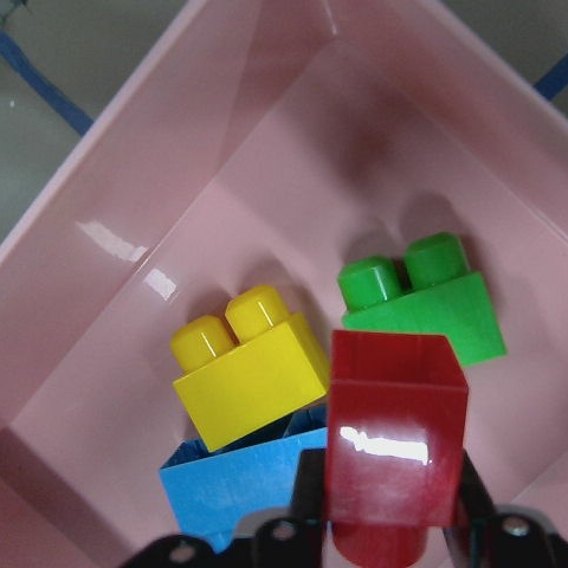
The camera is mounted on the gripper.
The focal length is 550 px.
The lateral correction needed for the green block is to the right.
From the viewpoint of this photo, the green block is 0.228 m away.
